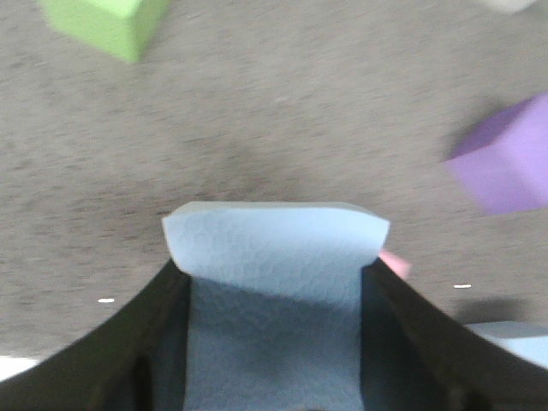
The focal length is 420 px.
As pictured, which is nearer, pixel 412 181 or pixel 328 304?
pixel 328 304

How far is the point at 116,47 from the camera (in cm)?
28.1

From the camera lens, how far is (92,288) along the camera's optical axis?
0.887 feet

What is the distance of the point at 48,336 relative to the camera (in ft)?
0.852

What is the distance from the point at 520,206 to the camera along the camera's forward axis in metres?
0.313

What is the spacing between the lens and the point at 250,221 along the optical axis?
10.3 cm

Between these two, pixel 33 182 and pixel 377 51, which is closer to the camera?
pixel 33 182

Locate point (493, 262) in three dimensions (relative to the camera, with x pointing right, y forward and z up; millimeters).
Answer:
(176, 341, -61)

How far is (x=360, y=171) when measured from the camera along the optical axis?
32.8cm

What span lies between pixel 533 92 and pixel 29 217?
416mm

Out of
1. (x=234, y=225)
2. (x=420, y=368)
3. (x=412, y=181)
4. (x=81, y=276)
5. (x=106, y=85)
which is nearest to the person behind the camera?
(x=420, y=368)

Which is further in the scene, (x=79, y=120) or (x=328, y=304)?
(x=79, y=120)

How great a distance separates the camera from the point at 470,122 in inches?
14.10

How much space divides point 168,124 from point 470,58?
0.868ft

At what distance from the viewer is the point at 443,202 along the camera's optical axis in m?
0.340

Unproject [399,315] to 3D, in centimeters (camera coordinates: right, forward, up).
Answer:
(2.5, 8.5, -2.6)

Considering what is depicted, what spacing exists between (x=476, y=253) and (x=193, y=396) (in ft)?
0.974

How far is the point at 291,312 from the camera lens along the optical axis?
0.349 feet

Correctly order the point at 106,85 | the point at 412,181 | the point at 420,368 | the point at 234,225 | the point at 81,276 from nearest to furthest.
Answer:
the point at 420,368
the point at 234,225
the point at 81,276
the point at 106,85
the point at 412,181

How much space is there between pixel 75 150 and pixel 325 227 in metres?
0.232

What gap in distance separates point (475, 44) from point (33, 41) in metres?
0.352

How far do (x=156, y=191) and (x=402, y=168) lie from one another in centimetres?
19.1

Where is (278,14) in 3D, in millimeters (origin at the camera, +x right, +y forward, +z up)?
(3, 333, 136)
